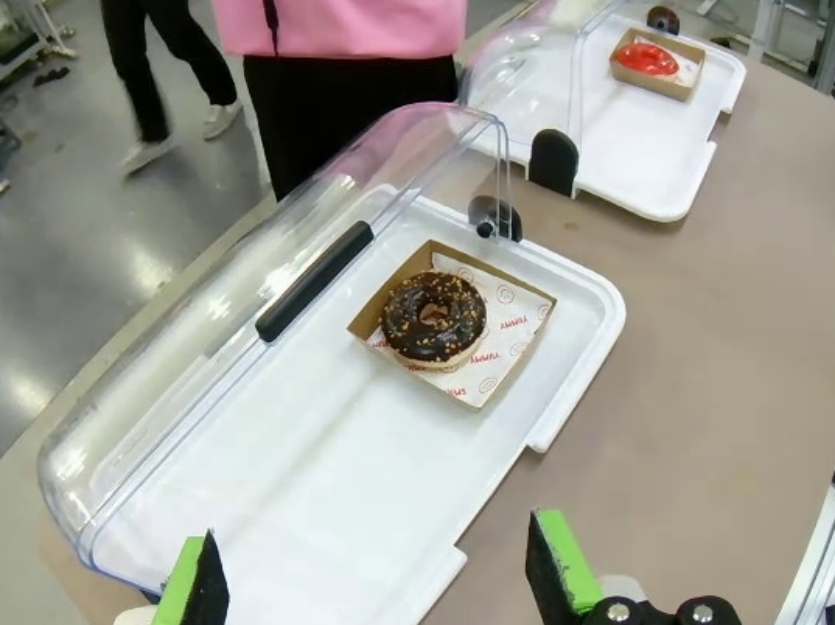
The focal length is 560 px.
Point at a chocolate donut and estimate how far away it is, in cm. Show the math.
Position in the image: (433, 317)
Edge pixels: (387, 299), (478, 340)
Apparent size = √((478 - 387)² + (340 - 299)²) = 100 px
Actual size ≈ 9.0 cm
Depth = focal length × actual size / apparent size = 560 × 9.0 / 100 = 50.4 cm
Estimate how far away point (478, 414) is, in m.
0.465
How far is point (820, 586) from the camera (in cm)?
44.0
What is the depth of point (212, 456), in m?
0.491
